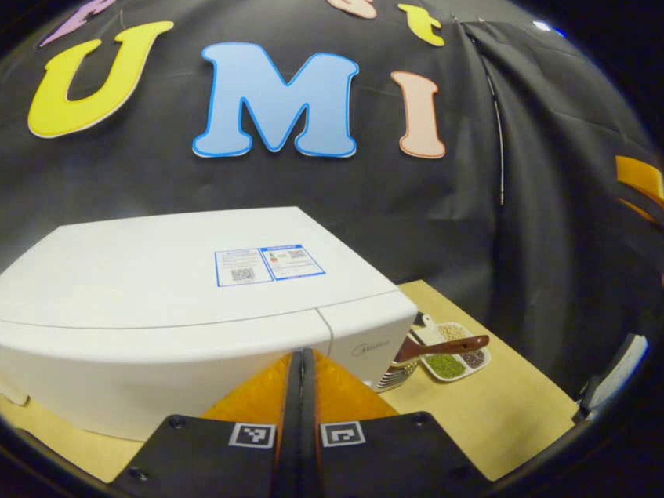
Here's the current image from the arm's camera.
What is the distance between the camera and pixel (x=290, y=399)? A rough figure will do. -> 3 inches
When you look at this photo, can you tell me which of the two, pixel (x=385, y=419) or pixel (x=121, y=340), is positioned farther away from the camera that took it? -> pixel (x=121, y=340)
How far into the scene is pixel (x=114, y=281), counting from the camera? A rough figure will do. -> 6 inches
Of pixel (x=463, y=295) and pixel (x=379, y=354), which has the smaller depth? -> pixel (x=379, y=354)
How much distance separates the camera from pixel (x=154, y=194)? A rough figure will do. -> 15 inches
